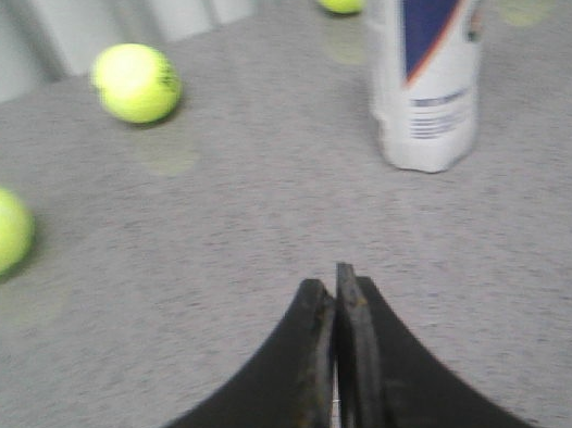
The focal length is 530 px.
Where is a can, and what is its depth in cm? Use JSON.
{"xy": [423, 20], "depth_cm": 30.2}
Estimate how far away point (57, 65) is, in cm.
56.0
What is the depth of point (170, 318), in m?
0.337
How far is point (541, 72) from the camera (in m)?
0.456
